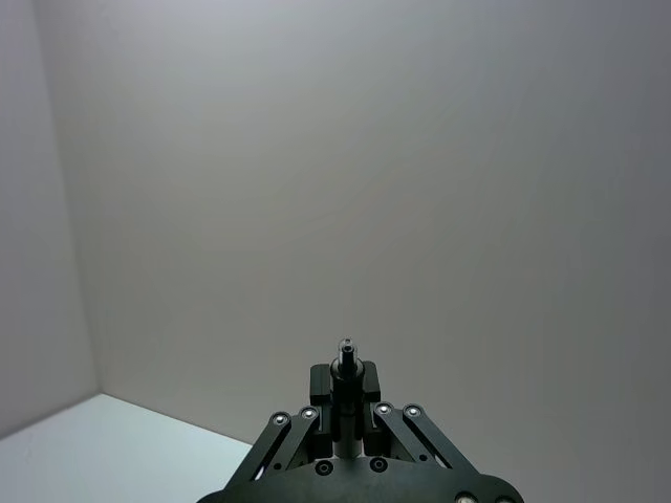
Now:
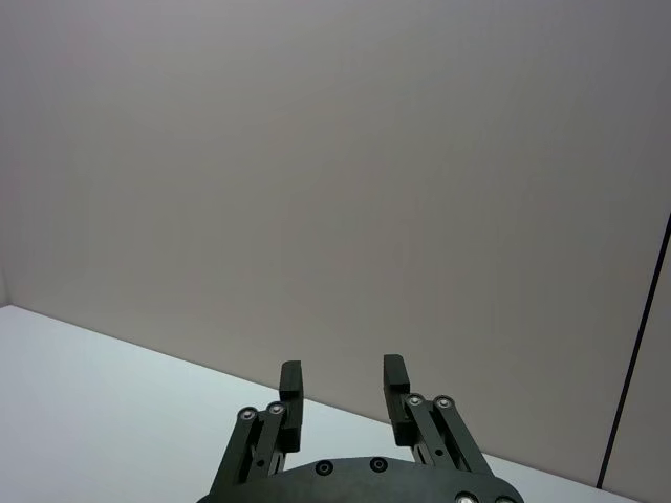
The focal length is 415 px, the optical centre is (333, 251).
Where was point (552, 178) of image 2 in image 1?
[583, 269]
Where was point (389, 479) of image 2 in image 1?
on the gripper
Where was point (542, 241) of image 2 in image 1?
[583, 329]
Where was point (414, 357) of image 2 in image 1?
[470, 445]
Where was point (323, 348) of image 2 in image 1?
hidden
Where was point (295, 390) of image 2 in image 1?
on the gripper
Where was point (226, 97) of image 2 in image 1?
[274, 208]
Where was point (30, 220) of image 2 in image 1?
[112, 318]
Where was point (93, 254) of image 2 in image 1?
[165, 347]
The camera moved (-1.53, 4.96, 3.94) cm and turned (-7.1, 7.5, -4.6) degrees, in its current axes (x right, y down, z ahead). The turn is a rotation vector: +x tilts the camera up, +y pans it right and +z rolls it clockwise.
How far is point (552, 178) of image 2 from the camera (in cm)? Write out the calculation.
Match in image 1: (583, 269)
Lens distortion: small
Corrected for the turn = (583, 269) rotated by (7.1, -7.5, 4.6) degrees = (514, 235)
Shift in y = 235 − 178 = 57 px
Pixels from centre = 235 − 251 = -16 px
Depth = (focal length × move down − pixels from centre × move ahead) / shift = (415 × 4.96 − (-16) × 3.94) / 57 = (2058.4 − (-63.04)) / 57 = 2121.44 / 57 = 37.2 cm
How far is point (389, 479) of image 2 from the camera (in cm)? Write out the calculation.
Match in image 1: it moves with the camera, so can't triangulate
Estimated depth ≈ 9.4 cm
